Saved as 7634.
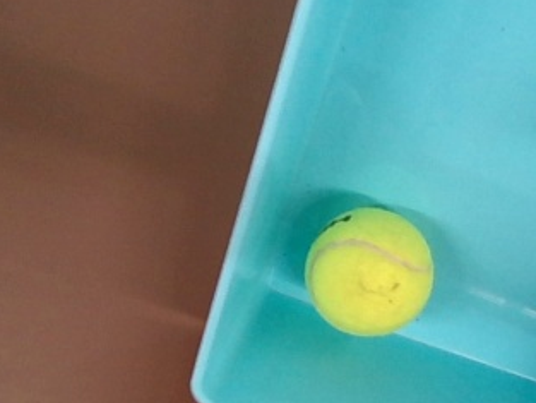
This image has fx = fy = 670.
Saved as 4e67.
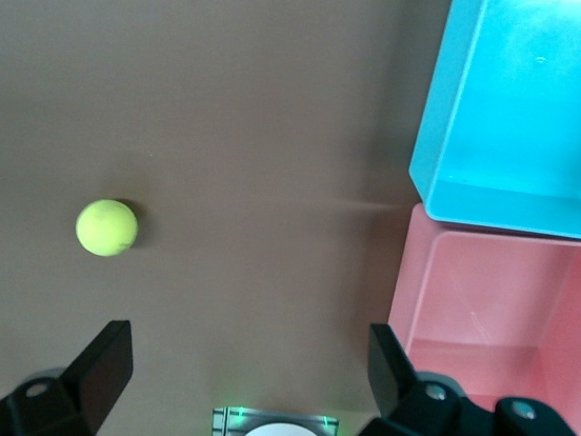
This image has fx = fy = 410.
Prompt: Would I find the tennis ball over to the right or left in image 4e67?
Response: left

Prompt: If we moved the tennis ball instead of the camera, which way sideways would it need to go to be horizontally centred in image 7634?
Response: left

